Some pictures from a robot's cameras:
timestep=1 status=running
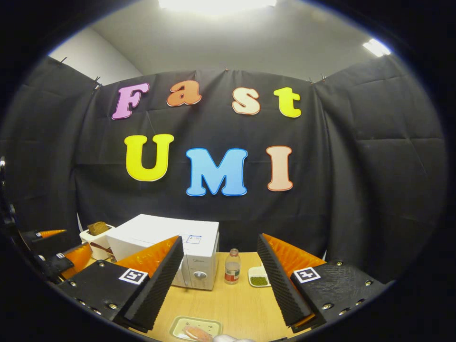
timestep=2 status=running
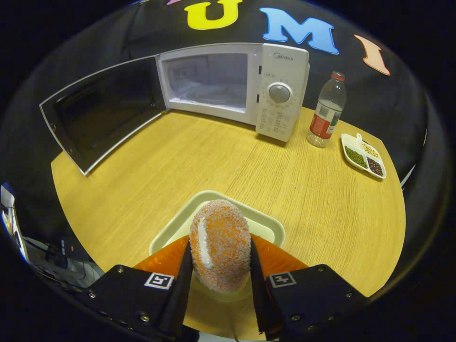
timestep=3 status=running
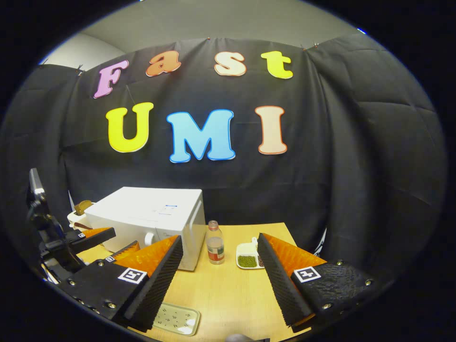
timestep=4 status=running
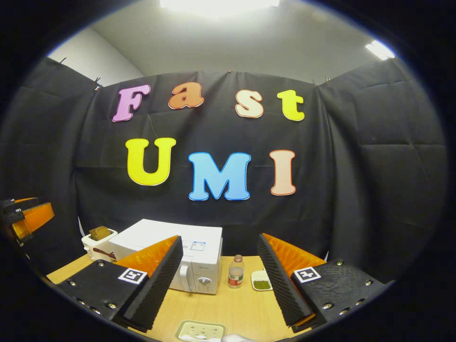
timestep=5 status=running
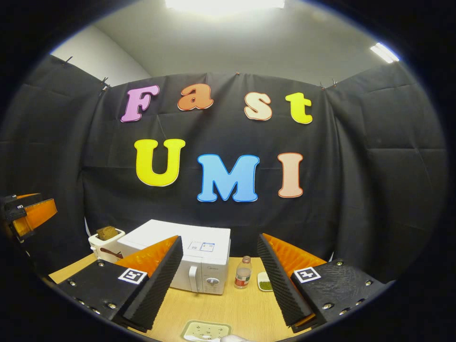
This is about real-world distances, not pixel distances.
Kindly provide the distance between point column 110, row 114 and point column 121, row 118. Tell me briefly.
Roughly 12.5 centimetres in a straight line.
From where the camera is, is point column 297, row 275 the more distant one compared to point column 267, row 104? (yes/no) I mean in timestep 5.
no
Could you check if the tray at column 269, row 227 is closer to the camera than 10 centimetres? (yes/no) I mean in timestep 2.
no
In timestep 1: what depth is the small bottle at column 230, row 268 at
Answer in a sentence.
The small bottle at column 230, row 268 sits about 43.7 centimetres away.
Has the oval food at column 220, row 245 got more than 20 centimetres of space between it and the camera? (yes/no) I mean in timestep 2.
no
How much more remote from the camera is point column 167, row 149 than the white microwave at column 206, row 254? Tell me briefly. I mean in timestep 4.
Roughly 40.9 centimetres farther from the camera.
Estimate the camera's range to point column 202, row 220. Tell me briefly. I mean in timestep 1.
I'd say 82.6 centimetres.
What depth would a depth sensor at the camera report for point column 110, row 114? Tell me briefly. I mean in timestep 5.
Roughly 78.1 centimetres.
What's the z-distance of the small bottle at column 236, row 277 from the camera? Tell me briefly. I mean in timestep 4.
42.5 centimetres or so.
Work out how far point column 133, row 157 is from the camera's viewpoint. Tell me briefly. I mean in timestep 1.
80.5 centimetres.
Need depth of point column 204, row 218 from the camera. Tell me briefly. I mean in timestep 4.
It's roughly 81.5 centimetres from the lens.
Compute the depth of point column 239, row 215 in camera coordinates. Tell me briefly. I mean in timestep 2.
12.5 centimetres from the camera.
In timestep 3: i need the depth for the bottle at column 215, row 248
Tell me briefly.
About 42.2 centimetres.
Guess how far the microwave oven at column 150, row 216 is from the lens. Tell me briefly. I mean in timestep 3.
37.7 centimetres from the camera.
